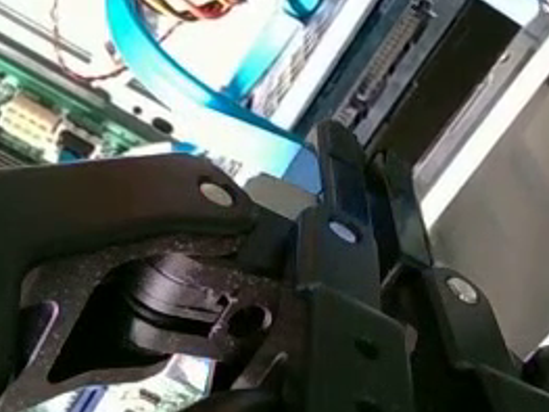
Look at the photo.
Q: distance between the surface at (464, 354) and the surface at (378, 187)? (Unit: centimeters)
Answer:
4.4 cm
Which one's nearer, the surface at (493, 61) or the surface at (464, 354)?
Answer:
the surface at (464, 354)
Q: distance between the surface at (351, 86) and the surface at (51, 128)? (Unit: centimeters)
Answer:
17.4 cm
Which of the two, the surface at (378, 187) or the surface at (351, 86), is further from the camera?
Answer:
the surface at (351, 86)
